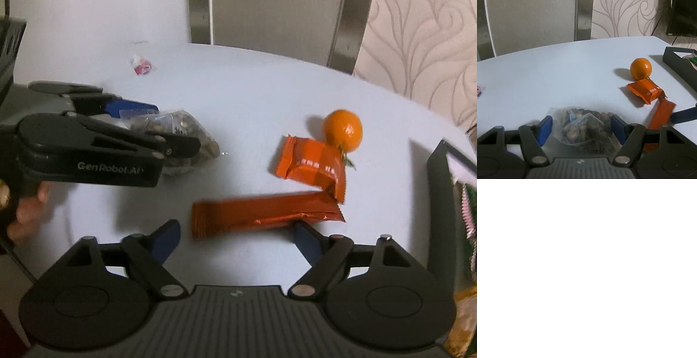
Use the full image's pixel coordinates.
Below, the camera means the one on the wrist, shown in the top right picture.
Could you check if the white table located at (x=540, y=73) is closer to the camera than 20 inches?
yes
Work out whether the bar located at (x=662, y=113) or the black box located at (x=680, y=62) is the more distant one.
The black box is further.
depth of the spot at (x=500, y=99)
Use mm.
Approximately 204 millimetres.
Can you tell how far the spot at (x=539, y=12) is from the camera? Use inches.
Roughly 14.4 inches.
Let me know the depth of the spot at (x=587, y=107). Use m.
Its depth is about 0.209 metres.
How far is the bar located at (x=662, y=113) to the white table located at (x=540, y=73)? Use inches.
Best guess: 8.9 inches.
